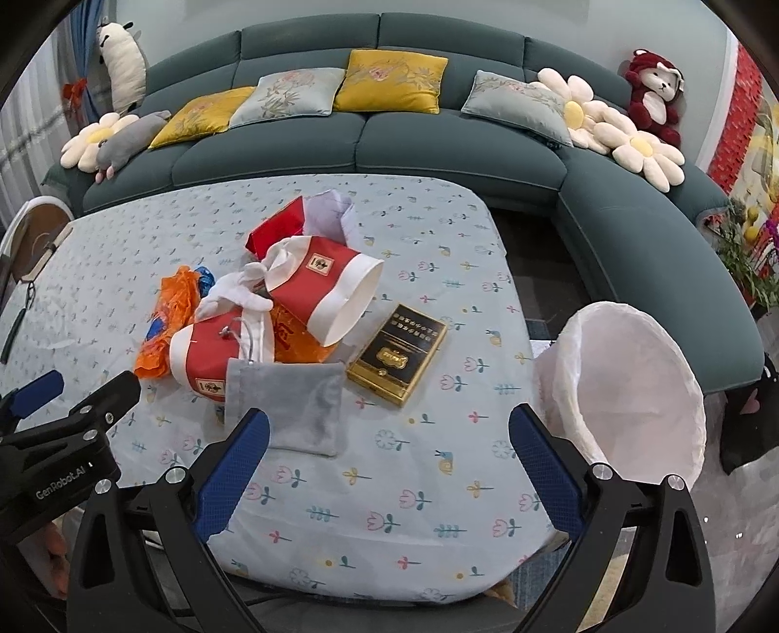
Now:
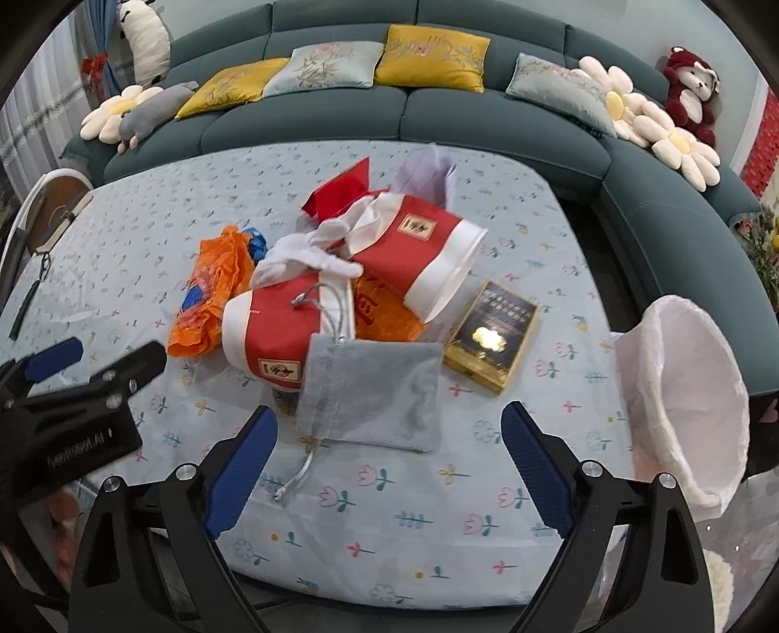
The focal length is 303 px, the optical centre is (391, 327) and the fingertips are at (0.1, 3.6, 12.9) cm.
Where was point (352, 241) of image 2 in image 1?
[268, 280]
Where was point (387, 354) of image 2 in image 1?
[291, 373]
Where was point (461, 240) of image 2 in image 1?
[352, 274]
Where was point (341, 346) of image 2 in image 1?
[249, 367]
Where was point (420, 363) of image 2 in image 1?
[323, 380]
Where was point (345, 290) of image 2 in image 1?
[259, 322]
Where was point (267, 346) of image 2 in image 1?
[201, 368]
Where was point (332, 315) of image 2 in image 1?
[246, 342]
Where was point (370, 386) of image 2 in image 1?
[278, 399]
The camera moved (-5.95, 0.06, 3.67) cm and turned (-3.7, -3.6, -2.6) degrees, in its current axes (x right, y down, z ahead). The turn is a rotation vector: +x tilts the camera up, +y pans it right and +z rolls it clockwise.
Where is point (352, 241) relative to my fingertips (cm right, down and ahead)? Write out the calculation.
Match in image 1: (268, 280)
Lens distortion: too large to triangulate
Depth ≈ 20.8 cm
Right of the camera ≈ -2.8 cm
Down from the camera ≈ -6.2 cm
From the fingertips = (right, down, depth) − fingertips = (-2.8, -6.2, 20.8) − (0.1, 3.6, 12.9) = (-2.9, -9.8, 7.9) cm
Between the fingers? no
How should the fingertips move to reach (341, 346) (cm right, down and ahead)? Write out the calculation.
Match in image 1: (249, 367)
Lens distortion: too large to triangulate
Depth ≈ 16.5 cm
Right of the camera = (x − centre x) × depth / focal length = (341 − 391) × 16.5 / 303 = -2.7 cm
Down from the camera = (y − centre y) × depth / focal length = (346 − 327) × 16.5 / 303 = 1.0 cm
From the fingertips = (right, down, depth) − fingertips = (-2.7, 1.0, 16.5) − (0.1, 3.6, 12.9) = (-2.8, -2.6, 3.6) cm
Between the fingers? no
